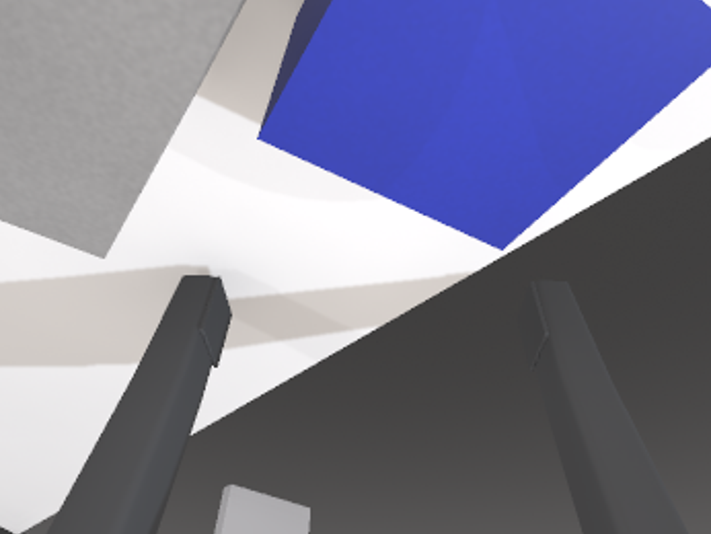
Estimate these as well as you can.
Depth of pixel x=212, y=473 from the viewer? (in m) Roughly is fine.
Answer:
Roughly 2.1m from the viewpoint.
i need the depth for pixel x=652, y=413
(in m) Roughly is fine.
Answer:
1.6m.
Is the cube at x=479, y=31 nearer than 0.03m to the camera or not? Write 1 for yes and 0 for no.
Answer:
0
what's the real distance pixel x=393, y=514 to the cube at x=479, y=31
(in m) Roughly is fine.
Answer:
Looks like 2.6m.
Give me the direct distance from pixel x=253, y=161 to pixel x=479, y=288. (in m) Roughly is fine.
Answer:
Just about 1.1m.
